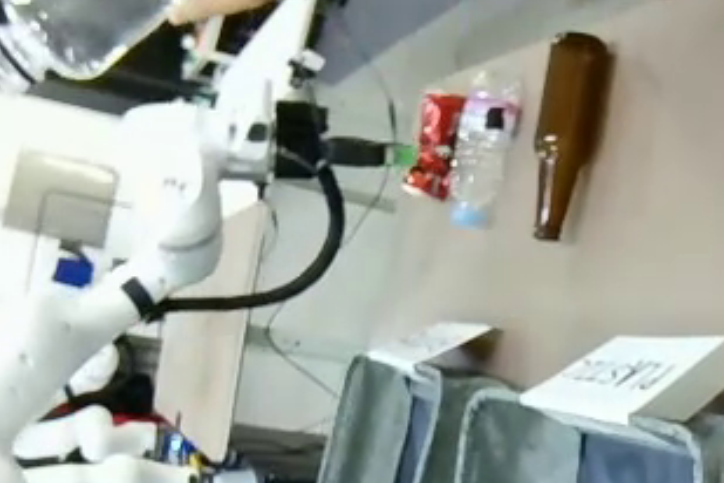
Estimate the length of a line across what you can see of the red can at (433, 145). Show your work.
Actual size ≈ 12.7 cm
Opposite edges: (424, 196), (443, 94)
Apparent size = √((443 − 424)² + (196 − 94)²) = 104 px
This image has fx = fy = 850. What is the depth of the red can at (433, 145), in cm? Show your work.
Distance = focal length × actual size ÷ apparent size = 850 × 12.7 ÷ 104 = 103.8 cm
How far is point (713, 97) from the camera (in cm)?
63.8
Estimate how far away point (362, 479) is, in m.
1.010
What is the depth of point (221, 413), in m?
1.928
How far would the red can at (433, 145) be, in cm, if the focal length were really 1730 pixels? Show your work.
Distance = focal length × actual size ÷ apparent size = 1730 × 12.7 ÷ 104 = 211.3 cm
